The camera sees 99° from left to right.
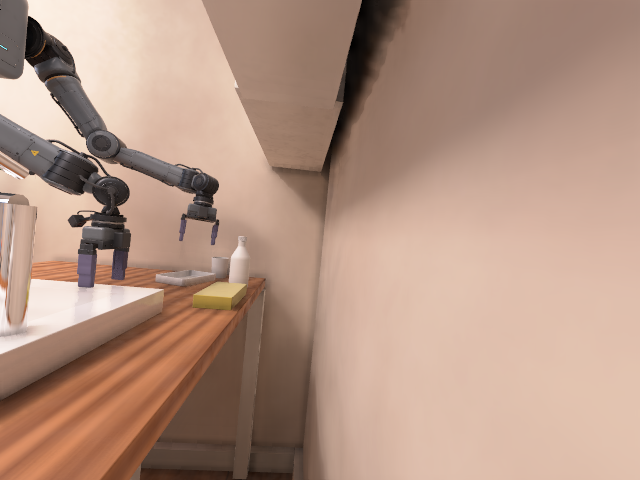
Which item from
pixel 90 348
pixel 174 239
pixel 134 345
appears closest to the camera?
pixel 90 348

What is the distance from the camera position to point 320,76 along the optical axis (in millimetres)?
483

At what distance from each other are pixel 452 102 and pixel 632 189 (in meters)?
0.150

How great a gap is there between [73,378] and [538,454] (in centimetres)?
48.9

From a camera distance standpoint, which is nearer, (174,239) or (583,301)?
(583,301)

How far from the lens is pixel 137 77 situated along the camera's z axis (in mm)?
1210

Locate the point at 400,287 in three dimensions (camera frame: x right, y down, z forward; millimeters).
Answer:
(82, 49, 277)

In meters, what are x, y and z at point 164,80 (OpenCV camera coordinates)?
(-0.697, -0.715, 1.218)

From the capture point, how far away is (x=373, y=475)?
0.304 meters

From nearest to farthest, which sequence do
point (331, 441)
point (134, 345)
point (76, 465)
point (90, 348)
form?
point (76, 465) → point (90, 348) → point (134, 345) → point (331, 441)

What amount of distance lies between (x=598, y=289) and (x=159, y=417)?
40.8cm

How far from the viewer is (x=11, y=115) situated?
1176 millimetres

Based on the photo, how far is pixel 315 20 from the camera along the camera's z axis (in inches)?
14.13

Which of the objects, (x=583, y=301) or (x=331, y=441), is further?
(x=331, y=441)

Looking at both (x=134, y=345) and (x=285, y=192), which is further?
(x=285, y=192)

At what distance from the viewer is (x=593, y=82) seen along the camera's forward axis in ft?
0.342

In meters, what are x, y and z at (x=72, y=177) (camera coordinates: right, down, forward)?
(-0.531, -0.134, 0.583)

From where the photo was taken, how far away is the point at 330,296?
32.22 inches

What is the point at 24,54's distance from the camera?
0.804 metres

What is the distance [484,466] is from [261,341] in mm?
1236

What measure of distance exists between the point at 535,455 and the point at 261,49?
1.743 feet

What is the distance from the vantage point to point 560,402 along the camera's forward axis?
0.105 meters

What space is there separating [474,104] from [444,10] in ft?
0.410
